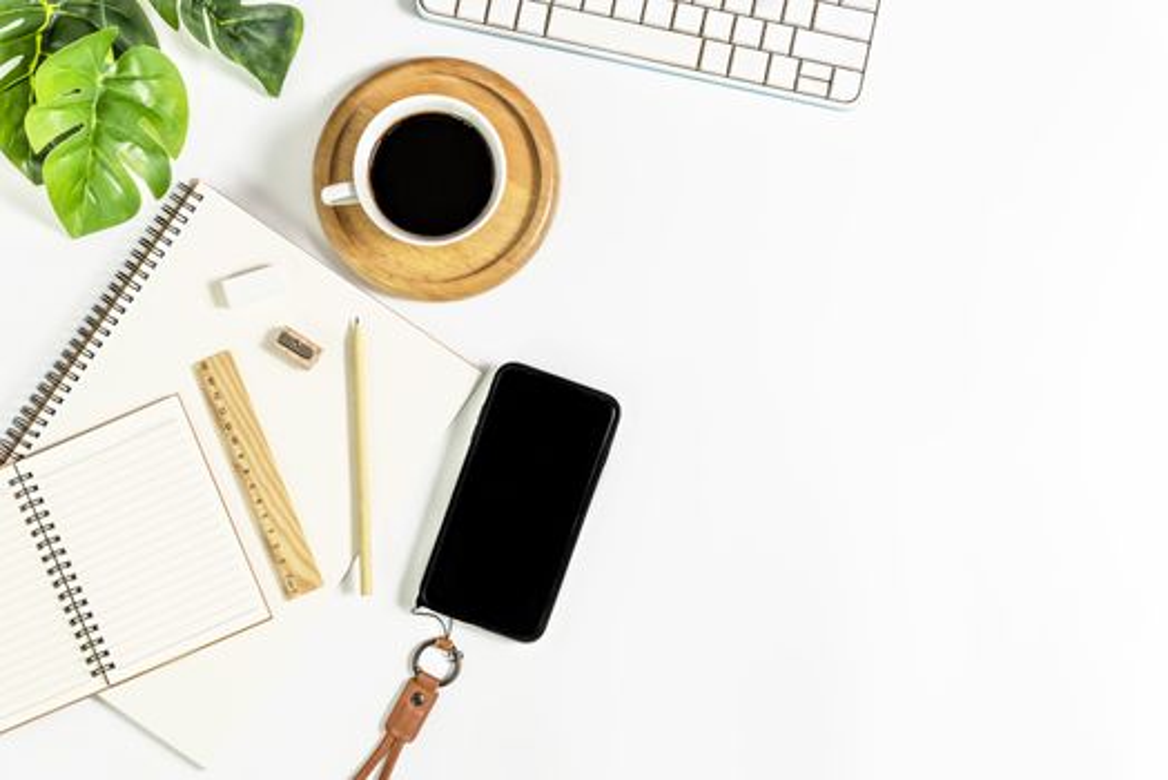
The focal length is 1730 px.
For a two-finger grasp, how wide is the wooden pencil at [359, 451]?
8 mm
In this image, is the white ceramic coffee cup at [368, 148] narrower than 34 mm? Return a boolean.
false
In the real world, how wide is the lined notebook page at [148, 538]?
95 mm
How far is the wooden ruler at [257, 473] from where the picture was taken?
1030 mm
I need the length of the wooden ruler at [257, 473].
150 mm
